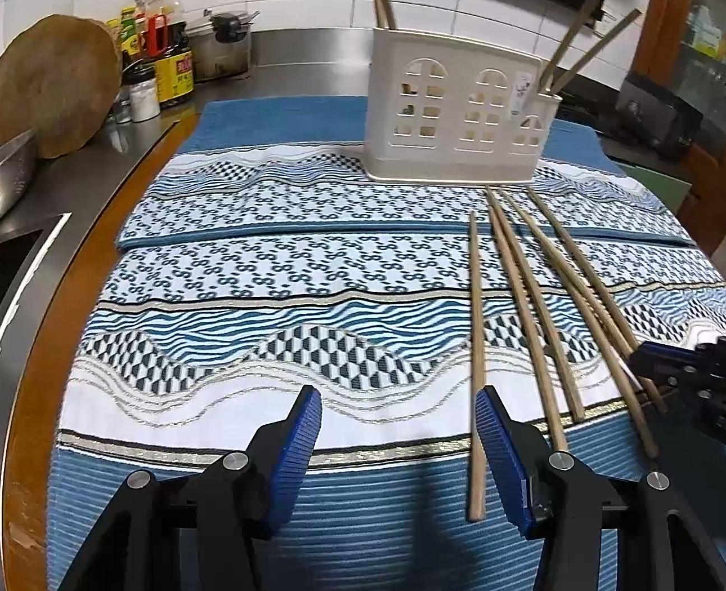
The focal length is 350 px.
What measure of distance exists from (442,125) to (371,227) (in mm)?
118

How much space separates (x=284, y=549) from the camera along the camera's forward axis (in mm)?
118

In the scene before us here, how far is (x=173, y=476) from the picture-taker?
0.133 metres

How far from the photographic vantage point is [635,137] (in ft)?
2.658

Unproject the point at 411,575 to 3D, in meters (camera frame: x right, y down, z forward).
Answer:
(0.017, 0.119, 0.112)

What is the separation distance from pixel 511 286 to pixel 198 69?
90.7 centimetres

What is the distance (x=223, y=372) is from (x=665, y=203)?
4.361ft

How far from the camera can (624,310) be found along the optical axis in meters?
0.224

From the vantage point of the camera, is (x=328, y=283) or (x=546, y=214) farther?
(x=546, y=214)

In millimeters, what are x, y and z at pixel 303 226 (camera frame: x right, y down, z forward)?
(-45, -52, 258)

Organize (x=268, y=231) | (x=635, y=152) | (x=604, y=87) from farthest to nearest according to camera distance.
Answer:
(x=604, y=87) > (x=635, y=152) > (x=268, y=231)

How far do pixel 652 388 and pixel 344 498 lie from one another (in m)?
0.209

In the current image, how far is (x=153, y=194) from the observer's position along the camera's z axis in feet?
0.930

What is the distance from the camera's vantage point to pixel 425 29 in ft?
2.833

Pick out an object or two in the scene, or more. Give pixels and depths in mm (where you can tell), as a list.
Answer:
- holder (457, 121): 275 mm
- round wooden block (52, 82)

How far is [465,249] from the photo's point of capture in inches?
10.15

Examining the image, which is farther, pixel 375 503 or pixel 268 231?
pixel 268 231

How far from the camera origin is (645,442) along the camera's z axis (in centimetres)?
14.5
